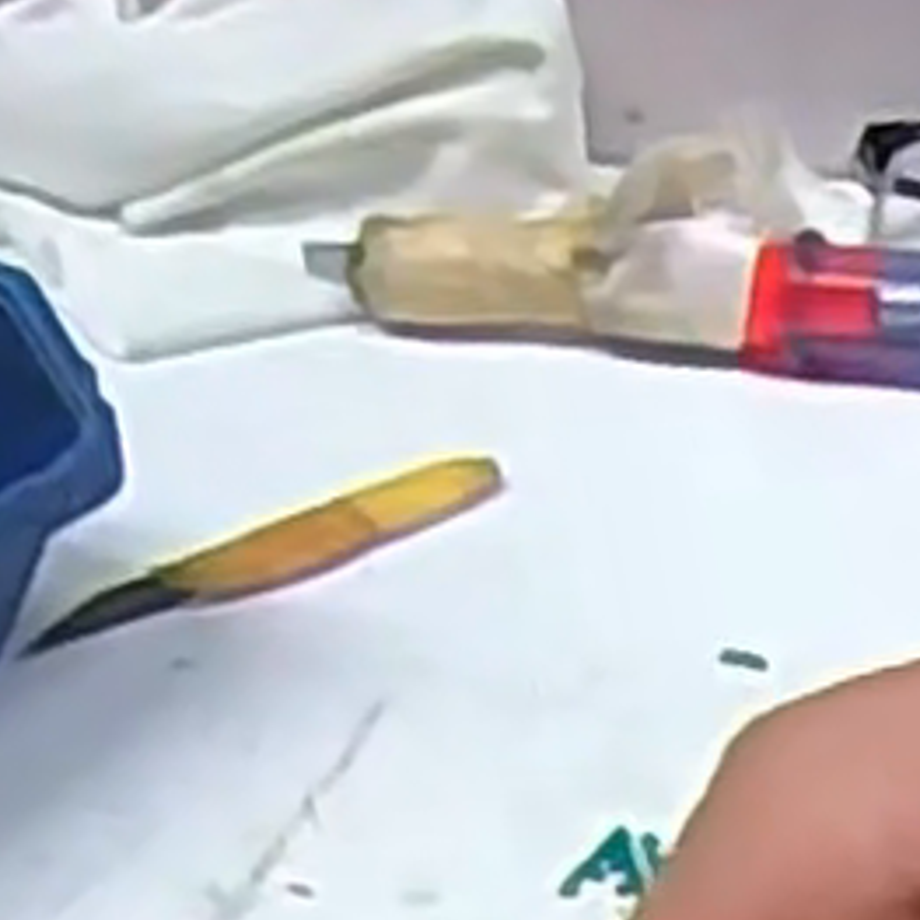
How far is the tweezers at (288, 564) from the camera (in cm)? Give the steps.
Edge pixels: (25, 649), (501, 470)
Actual size across the line of sight ~ 8.1 cm
Apparent size = sqrt((501 - 25)**2 + (649 - 470)**2) = 509 px
Focal length ~ 2610 px
Distance from the camera = focal length * actual size / apparent size = 2610 * 8.1 / 509 = 41.5 cm
